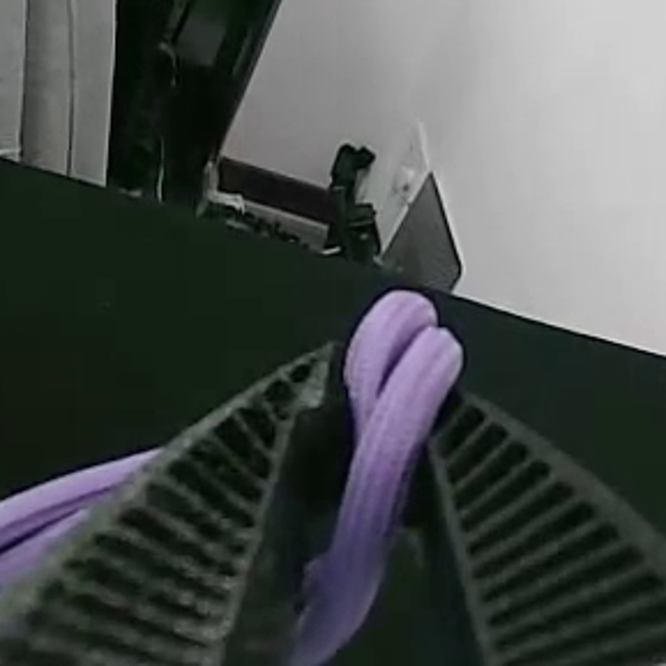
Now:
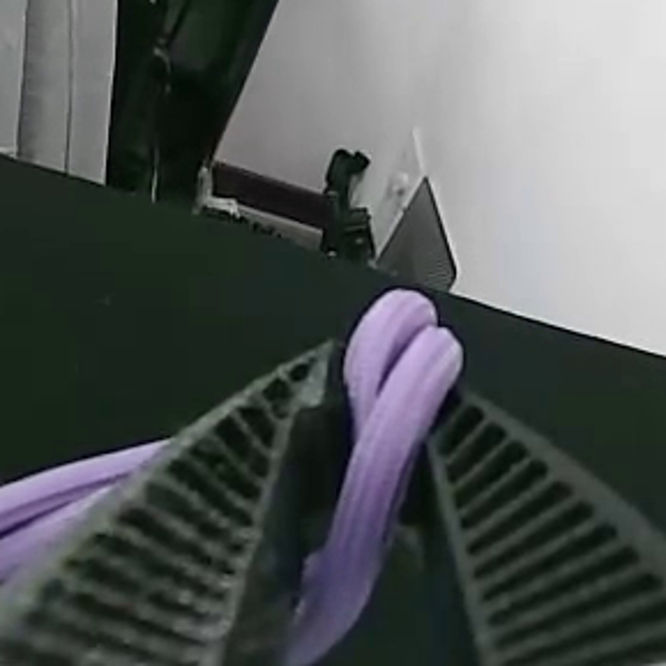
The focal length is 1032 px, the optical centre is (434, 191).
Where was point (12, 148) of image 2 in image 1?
[15, 150]
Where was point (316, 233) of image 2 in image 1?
[322, 229]
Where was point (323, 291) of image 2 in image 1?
[323, 294]
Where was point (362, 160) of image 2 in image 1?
[368, 155]
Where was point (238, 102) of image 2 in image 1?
[244, 97]
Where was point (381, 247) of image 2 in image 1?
[386, 243]
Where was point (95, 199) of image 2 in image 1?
[96, 201]
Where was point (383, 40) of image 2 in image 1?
[388, 34]
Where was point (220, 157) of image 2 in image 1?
[226, 153]
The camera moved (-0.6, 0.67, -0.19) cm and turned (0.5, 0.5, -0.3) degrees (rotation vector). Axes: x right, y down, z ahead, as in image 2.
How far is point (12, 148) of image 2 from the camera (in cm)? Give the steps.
In image 1: (15, 150)
Lens distortion: small
Without the rotation = (15, 150) rotated by (-0.5, -0.5, 0.3) degrees = (5, 157)
Shift in y = 157 - 148 = 9 px, too small to triangulate
Depth by eye ≈ 73.8 cm
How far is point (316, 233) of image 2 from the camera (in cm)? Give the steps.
In image 1: (322, 229)
Lens distortion: small
Without the rotation = (322, 229) rotated by (-0.5, -0.5, 0.3) degrees = (313, 237)
Shift in y = 237 - 233 = 4 px, too small to triangulate
Depth by eye ≈ 222.7 cm
